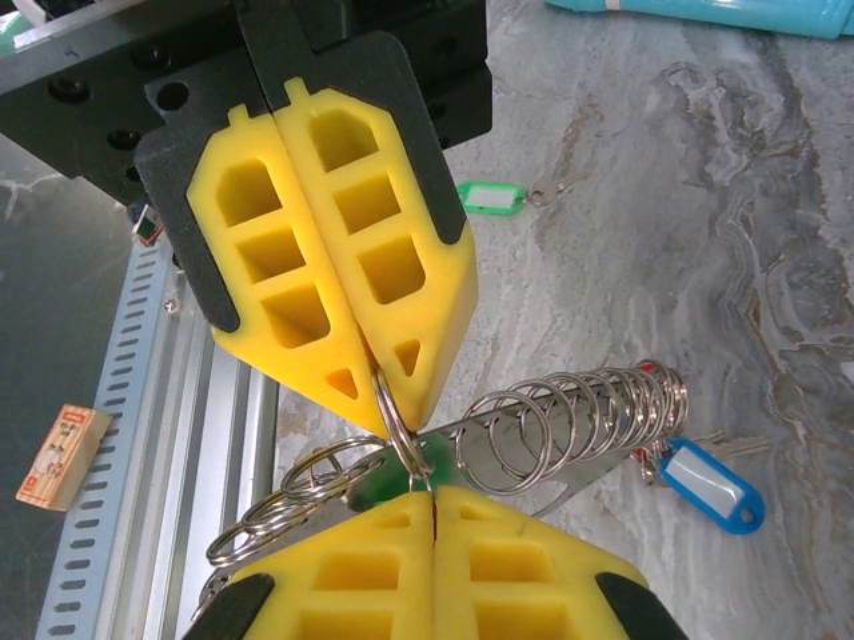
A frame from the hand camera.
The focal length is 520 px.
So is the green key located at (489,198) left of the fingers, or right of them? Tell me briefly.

Confirmed: right.

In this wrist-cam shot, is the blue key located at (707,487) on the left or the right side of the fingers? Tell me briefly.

I'm going with right.

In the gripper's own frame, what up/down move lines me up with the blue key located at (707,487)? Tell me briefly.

Go 7.5 cm down.

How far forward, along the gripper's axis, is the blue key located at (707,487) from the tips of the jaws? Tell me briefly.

It's 8.7 cm.

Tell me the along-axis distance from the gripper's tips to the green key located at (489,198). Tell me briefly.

Around 26.0 cm to go.

